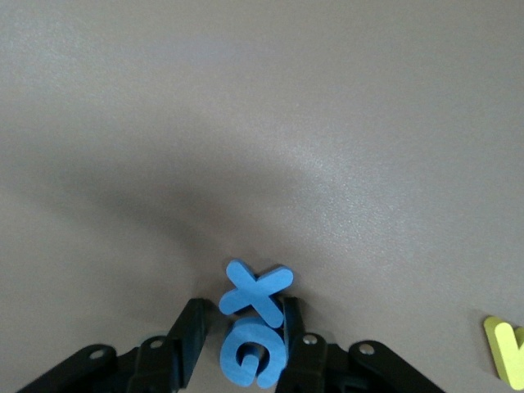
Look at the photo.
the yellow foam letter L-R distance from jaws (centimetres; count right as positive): 13
